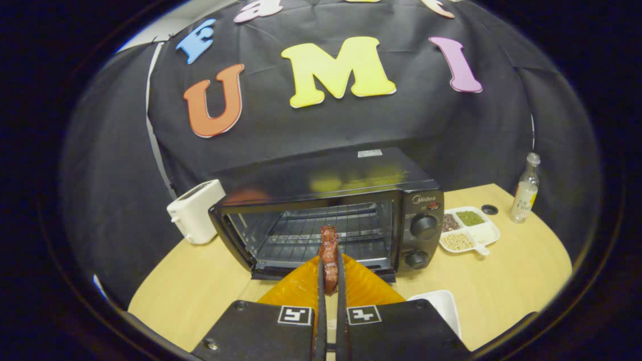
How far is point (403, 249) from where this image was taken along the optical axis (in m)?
0.214

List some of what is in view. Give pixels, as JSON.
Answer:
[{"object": "orange plate", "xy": [299, 287]}]

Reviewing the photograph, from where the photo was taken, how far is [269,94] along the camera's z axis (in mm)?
545

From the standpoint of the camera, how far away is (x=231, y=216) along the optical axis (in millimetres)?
270

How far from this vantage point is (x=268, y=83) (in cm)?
53.2

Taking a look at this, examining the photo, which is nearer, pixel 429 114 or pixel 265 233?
pixel 265 233

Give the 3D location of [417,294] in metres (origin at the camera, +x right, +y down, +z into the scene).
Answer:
(0.153, 0.212, 0.206)

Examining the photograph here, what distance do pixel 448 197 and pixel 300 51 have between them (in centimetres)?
75.4

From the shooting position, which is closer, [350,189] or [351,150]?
[350,189]

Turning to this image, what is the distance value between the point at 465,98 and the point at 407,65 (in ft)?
0.835

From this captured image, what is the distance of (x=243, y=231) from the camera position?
28.9 cm

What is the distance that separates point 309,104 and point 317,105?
2.5 cm

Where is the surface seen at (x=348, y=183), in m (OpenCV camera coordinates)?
(0.036, 0.005, 0.231)

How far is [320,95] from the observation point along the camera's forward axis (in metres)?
0.533

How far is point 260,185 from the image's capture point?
0.993 feet

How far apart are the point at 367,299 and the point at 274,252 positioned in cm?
28.8

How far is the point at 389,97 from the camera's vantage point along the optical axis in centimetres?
50.1

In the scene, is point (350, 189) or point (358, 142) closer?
point (350, 189)
